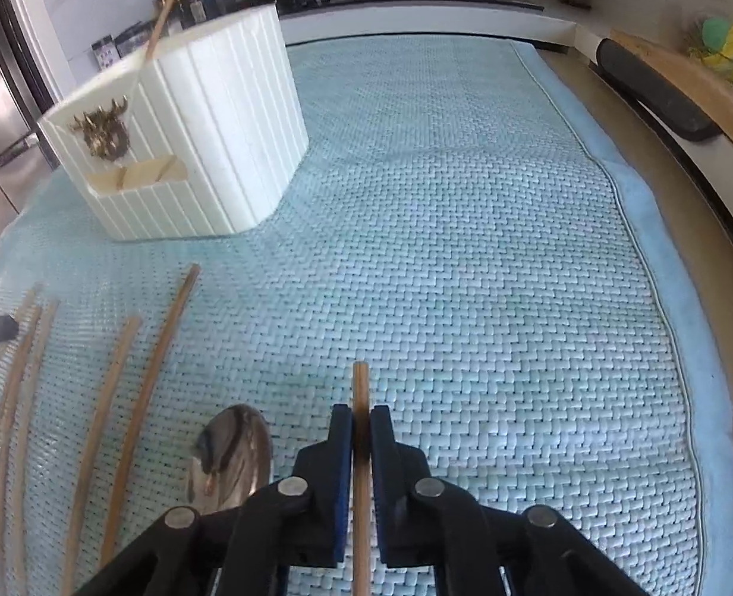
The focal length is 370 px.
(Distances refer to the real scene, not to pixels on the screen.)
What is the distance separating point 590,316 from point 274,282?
0.163 m

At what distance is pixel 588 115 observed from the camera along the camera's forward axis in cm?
28.4

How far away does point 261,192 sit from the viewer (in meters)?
0.214

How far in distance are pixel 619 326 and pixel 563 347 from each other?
37 millimetres

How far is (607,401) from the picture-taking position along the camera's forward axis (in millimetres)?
129

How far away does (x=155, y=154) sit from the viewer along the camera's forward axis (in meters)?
0.163

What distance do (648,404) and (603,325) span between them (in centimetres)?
4.6

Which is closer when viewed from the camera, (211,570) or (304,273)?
(211,570)

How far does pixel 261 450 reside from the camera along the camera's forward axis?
0.373ft

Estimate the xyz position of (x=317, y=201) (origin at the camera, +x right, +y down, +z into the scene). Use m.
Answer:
(-0.031, -0.062, 0.227)

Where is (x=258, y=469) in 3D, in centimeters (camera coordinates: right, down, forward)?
(-3.6, 5.6, 10.7)

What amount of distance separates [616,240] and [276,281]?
202mm

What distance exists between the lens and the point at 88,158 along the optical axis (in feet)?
0.539

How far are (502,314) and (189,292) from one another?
0.168 m

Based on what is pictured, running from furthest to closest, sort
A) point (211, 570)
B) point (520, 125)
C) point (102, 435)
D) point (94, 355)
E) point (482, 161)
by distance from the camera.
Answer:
point (520, 125), point (482, 161), point (94, 355), point (102, 435), point (211, 570)

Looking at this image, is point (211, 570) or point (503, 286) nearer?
point (211, 570)

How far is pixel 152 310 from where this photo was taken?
7.46 inches

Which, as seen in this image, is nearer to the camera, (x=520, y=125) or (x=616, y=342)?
(x=616, y=342)

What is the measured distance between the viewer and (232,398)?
152 millimetres

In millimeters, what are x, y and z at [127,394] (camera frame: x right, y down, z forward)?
(-125, 49, 157)

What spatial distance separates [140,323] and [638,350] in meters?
0.268

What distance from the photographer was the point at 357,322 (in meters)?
0.169

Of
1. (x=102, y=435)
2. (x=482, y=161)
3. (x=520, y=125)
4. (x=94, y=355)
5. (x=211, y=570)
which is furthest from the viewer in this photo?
(x=520, y=125)
